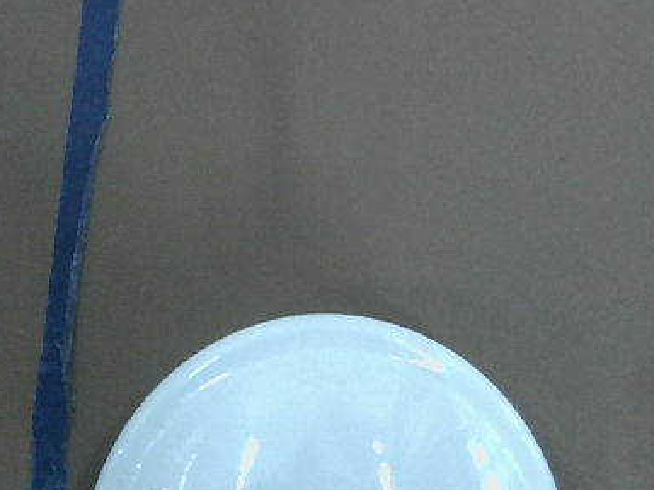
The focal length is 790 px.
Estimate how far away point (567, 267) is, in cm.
19.9
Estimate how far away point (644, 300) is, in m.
0.198
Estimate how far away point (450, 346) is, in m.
0.196
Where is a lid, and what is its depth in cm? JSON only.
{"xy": [327, 446], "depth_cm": 18.6}
